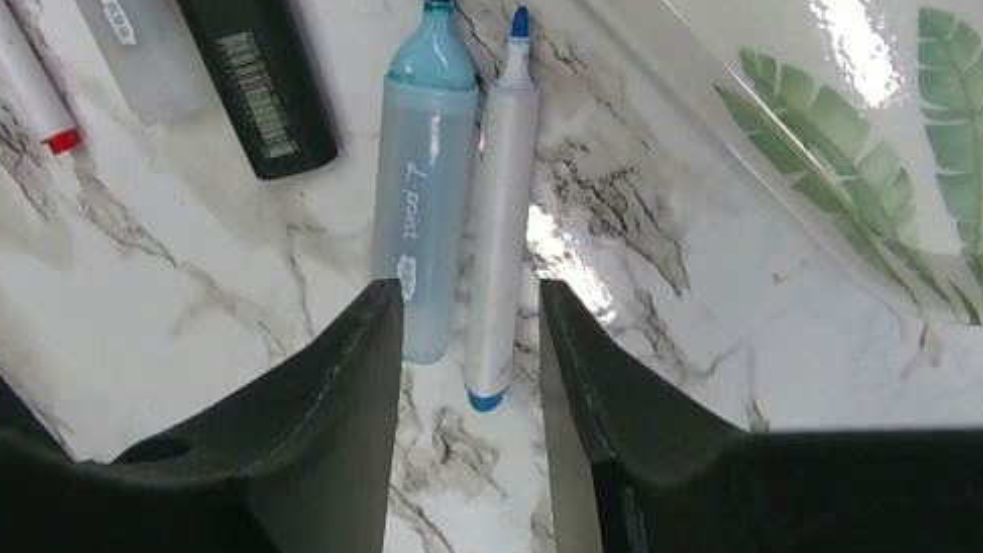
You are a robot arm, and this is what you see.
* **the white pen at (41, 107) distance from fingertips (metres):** 0.141
